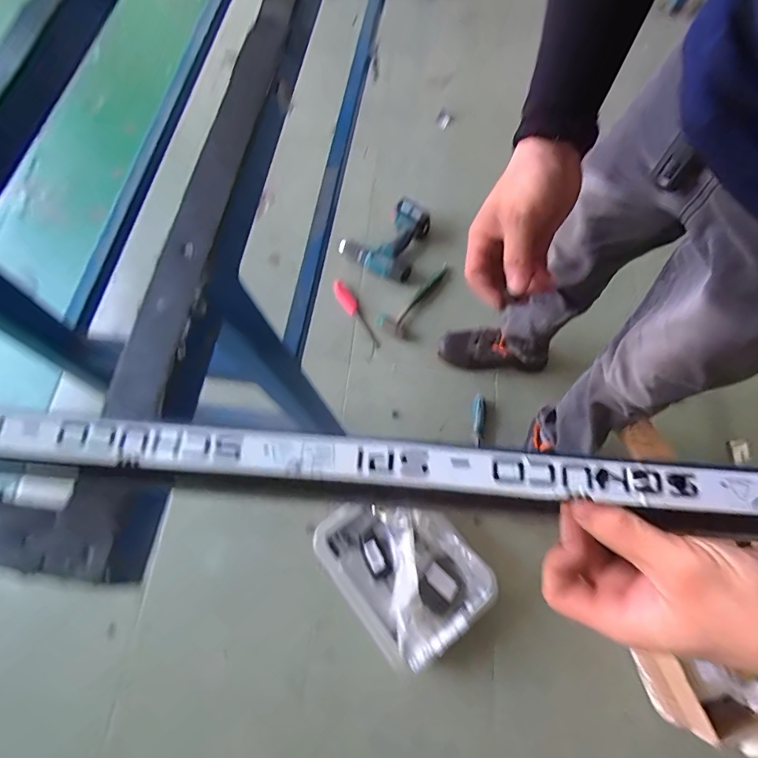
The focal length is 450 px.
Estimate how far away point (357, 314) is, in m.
1.264
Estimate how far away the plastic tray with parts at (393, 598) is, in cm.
99.9
